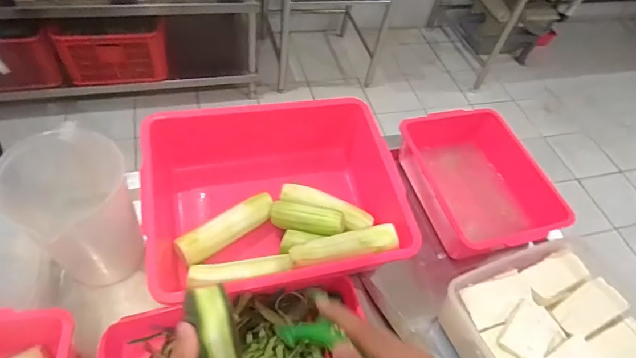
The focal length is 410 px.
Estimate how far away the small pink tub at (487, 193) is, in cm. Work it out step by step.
Endpoints: (446, 110), (515, 246)
Physical span ≈ 30.2 cm
Span in pixels = √((515 - 446)² + (246 - 110)²) = 153 px
Depth = focal length × physical span / span in pixels = 410 × 30.2 / 153 = 80.9 cm
